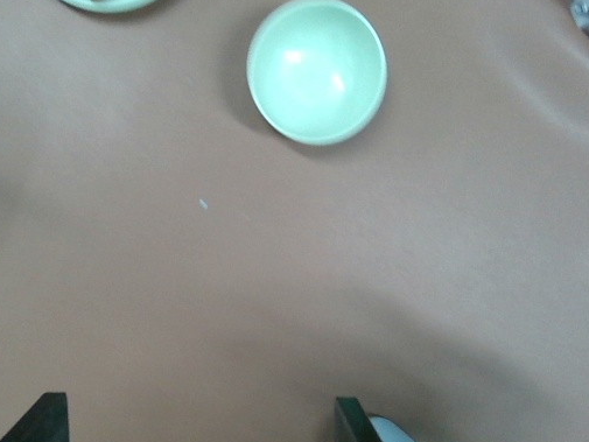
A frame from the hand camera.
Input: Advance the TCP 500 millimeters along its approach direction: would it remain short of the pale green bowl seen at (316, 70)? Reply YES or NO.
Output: NO
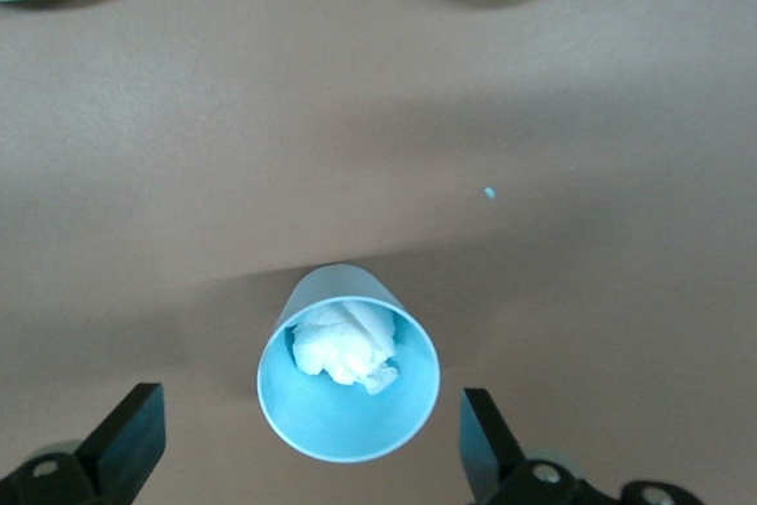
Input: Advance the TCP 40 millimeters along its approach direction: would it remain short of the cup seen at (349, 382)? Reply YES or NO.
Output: YES
